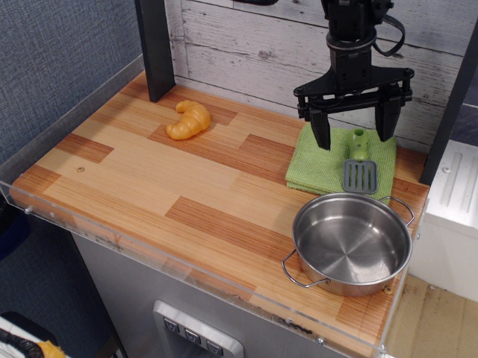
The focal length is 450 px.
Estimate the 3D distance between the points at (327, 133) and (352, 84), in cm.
5.3
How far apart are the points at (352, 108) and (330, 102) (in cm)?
2.0
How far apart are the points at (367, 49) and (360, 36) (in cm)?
1.7
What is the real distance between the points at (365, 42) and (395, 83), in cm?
6.5
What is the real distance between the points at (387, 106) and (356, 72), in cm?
4.6
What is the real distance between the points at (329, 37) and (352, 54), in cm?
2.3
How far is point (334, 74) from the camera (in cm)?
40.0
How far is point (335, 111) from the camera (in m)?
0.417
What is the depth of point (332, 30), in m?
0.362
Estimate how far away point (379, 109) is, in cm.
43.1
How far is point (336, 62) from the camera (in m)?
0.376
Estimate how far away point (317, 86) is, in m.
0.405
